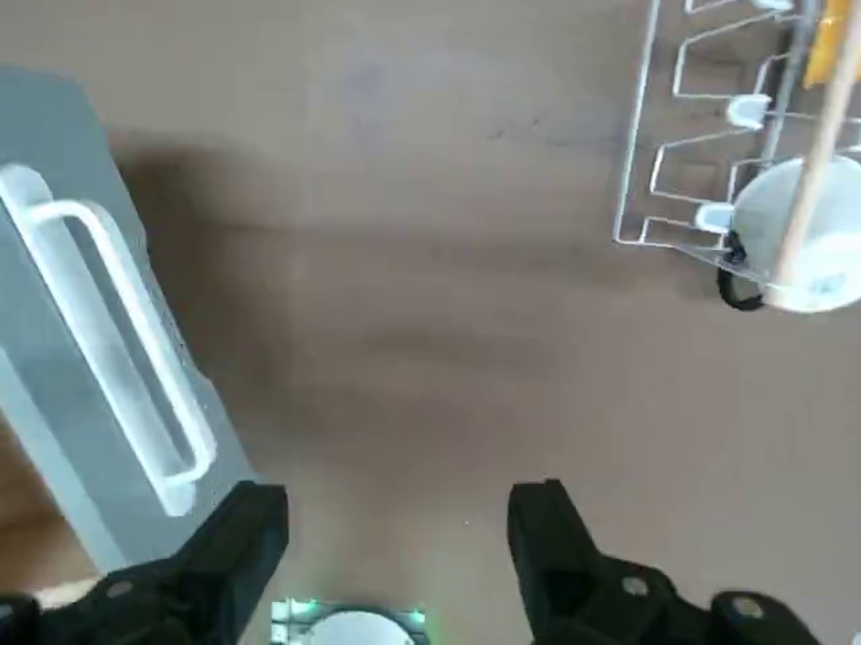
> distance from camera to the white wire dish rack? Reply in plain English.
The camera is separated from the white wire dish rack by 0.503 m.
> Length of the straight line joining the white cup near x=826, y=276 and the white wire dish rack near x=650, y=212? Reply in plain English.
A straight line from the white cup near x=826, y=276 to the white wire dish rack near x=650, y=212 would be 0.165 m long.
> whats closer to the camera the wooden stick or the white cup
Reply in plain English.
For the wooden stick versus the white cup, closer to the camera is the wooden stick.
